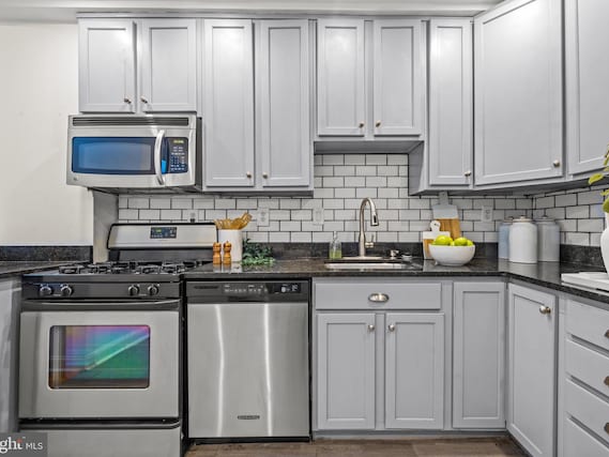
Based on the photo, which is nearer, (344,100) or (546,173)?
(546,173)

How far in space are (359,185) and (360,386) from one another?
1372 mm

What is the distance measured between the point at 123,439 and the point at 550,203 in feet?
9.55

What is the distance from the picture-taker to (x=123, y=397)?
6.39 feet

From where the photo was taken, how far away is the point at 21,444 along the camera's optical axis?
75.9 inches

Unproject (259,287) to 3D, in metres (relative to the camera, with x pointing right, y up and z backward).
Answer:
(-0.24, -0.31, -2.01)

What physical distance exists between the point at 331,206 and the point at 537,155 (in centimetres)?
132

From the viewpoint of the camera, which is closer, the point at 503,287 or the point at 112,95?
the point at 503,287

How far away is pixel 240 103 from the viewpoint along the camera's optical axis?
2391 millimetres

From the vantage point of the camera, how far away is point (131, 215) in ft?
9.02

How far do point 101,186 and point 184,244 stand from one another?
0.64 metres

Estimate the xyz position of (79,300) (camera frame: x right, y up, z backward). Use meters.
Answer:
(-1.16, -0.37, -1.99)

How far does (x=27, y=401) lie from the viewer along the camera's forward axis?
1.98m

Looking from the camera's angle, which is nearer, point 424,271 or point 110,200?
point 424,271

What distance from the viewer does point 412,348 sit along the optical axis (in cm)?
202

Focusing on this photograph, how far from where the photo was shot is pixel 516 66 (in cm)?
213

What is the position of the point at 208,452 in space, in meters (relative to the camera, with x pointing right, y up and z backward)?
(-0.51, -1.19, -2.02)

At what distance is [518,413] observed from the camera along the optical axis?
73.5 inches

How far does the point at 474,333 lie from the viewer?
6.58 feet

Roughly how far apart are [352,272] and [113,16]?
216 cm

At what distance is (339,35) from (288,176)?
0.94 m
